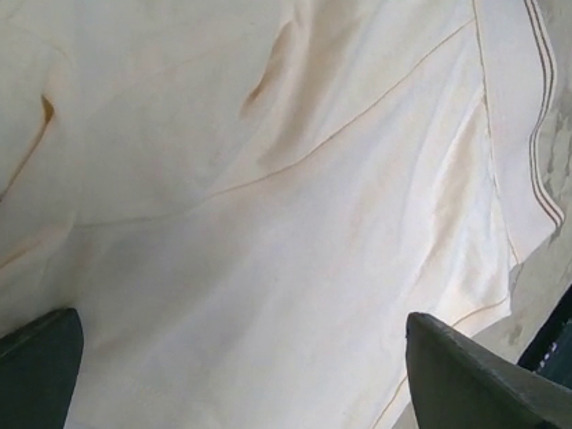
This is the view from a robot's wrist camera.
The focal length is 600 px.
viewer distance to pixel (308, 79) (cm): 18
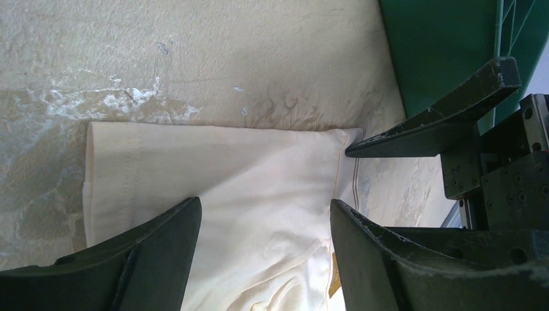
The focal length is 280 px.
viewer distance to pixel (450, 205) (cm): 58
